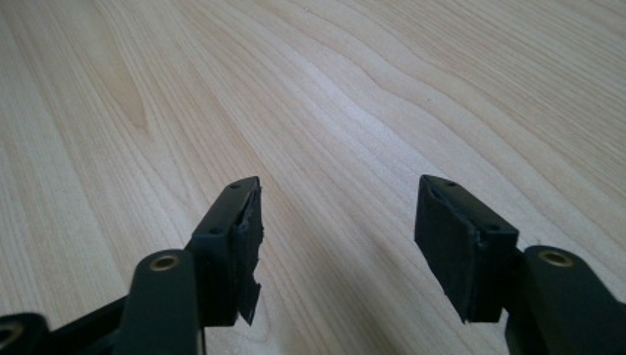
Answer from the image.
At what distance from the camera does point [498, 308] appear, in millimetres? ~70 millimetres
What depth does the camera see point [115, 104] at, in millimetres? ~173 millimetres
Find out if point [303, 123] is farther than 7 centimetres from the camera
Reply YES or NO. YES
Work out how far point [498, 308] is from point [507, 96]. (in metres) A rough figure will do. ~0.12 metres
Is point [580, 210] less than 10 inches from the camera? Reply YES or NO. YES
